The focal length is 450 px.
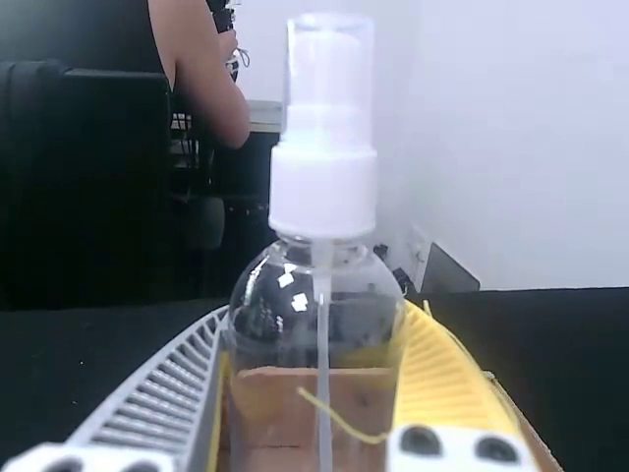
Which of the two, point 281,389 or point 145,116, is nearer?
point 281,389

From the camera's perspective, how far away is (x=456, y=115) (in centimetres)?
132.5

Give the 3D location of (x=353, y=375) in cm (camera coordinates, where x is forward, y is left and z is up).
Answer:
(9.6, -1.1, -3.1)

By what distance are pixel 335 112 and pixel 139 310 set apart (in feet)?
1.060

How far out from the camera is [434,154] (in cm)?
147.2

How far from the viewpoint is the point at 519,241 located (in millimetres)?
1086

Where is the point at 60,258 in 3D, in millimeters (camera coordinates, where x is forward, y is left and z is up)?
(566, 305, -36)

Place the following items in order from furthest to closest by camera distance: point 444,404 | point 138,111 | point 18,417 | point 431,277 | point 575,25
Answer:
point 431,277 → point 575,25 → point 138,111 → point 18,417 → point 444,404

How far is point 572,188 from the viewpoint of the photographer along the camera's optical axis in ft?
2.951

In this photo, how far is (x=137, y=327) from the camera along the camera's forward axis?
346 millimetres

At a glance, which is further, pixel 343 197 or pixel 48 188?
pixel 48 188

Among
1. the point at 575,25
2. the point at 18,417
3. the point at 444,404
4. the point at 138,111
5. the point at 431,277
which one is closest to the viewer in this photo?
the point at 444,404

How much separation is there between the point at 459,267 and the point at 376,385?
139.2 centimetres

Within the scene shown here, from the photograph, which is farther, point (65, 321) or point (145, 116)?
point (145, 116)

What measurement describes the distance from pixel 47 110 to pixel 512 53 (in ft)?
3.305

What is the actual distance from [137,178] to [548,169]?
845 mm

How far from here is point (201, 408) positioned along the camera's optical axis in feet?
0.287

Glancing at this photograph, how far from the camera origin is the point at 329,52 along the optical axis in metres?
0.091

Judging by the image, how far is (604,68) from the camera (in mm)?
807

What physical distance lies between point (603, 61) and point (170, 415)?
3.229ft

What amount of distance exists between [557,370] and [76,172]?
52.9cm

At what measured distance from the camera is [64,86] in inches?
19.22

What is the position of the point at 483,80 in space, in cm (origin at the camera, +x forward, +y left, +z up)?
(118.3, -47.6, 39.5)
